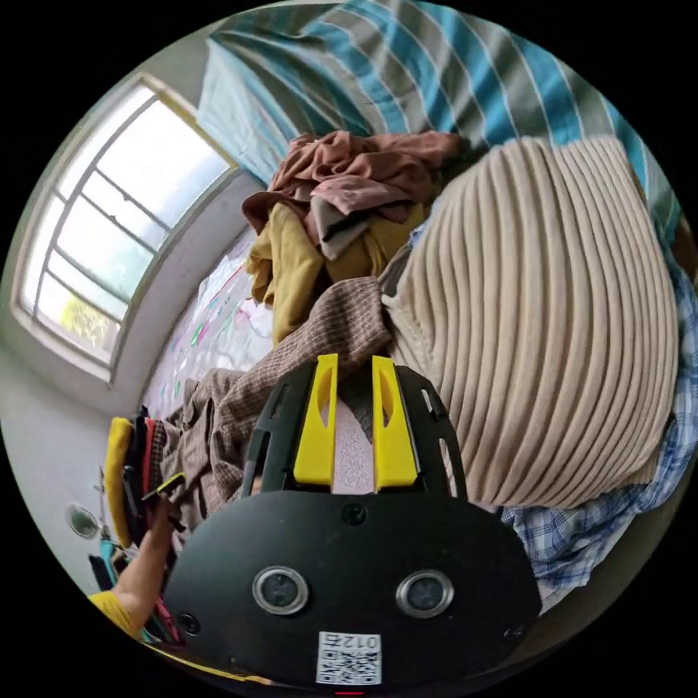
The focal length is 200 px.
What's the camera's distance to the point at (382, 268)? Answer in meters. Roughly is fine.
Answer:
0.31 meters
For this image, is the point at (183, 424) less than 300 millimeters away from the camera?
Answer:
no
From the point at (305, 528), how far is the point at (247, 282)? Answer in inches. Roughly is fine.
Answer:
41 inches
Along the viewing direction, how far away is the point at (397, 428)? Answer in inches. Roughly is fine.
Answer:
3 inches
